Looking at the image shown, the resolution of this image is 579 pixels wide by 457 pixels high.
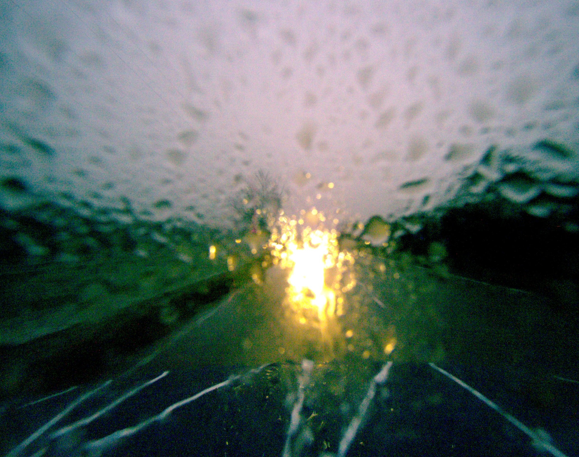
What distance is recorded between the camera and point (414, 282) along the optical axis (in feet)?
28.0

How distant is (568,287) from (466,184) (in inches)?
383

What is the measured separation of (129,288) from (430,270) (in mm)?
29869

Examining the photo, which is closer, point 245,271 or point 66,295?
point 245,271

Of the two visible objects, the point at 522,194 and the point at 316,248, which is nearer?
the point at 522,194

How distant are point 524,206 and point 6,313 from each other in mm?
33973

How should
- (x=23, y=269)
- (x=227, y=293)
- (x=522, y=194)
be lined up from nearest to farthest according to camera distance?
1. (x=227, y=293)
2. (x=522, y=194)
3. (x=23, y=269)

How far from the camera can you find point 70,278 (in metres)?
38.5

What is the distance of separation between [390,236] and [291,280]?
22.4 m

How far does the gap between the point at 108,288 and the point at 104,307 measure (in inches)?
462

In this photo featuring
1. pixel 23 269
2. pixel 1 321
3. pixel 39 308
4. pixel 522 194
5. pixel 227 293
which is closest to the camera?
pixel 227 293

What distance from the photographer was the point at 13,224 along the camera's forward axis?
88.8 m

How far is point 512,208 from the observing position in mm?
11692

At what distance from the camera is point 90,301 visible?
71.4ft

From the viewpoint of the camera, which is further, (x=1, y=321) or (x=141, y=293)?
(x=141, y=293)

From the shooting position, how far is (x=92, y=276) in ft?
132

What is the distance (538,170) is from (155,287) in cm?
3417

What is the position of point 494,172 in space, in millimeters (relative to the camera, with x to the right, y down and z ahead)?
(12617, -3452, 13804)

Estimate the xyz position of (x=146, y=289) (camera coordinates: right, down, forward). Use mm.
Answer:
(-15057, 6601, 26660)

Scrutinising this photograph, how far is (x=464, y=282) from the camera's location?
7.92 meters

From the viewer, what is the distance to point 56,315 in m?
17.8

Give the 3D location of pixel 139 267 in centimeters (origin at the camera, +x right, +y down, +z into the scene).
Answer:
(-2963, 791, 5022)

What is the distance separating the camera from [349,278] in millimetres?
9631
